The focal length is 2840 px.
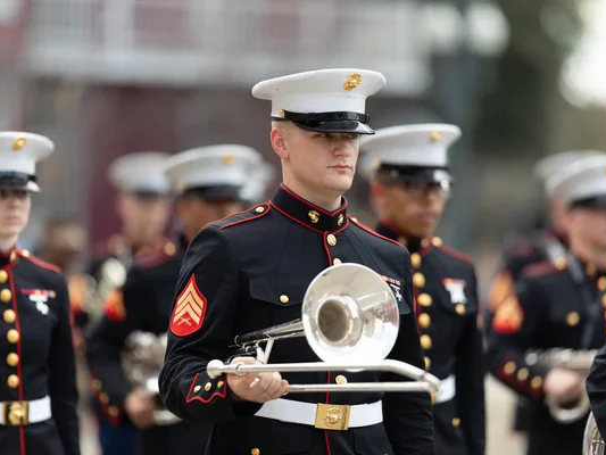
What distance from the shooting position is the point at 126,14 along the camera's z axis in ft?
212

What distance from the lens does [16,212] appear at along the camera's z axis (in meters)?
12.2

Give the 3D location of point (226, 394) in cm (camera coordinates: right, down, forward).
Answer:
(-22, 49, 835)

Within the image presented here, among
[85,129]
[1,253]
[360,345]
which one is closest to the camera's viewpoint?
[360,345]

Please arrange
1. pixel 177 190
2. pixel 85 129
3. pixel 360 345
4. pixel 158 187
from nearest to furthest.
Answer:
pixel 360 345 < pixel 177 190 < pixel 158 187 < pixel 85 129

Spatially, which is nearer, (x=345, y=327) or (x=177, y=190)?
(x=345, y=327)

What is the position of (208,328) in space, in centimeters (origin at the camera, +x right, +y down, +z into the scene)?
(-30, 32, 898)

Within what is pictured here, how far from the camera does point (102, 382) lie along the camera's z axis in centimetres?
1529

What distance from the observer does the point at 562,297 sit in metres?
14.5

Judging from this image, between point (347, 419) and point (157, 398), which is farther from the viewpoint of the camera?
point (157, 398)

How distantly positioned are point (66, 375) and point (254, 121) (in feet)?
177

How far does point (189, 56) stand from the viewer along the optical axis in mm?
64438

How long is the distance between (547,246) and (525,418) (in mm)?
5710

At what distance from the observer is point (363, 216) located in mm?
48469

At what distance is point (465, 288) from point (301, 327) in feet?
17.2

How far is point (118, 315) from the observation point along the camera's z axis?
600 inches

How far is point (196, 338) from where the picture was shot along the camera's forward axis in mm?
9016

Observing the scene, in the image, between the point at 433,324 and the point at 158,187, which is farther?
the point at 158,187

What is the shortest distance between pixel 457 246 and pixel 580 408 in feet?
67.5

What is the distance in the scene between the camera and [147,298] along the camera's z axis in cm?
1505

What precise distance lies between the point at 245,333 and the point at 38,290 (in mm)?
3607

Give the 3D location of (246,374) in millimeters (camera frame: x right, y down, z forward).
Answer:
(-163, 423, 8141)

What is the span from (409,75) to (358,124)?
6123cm
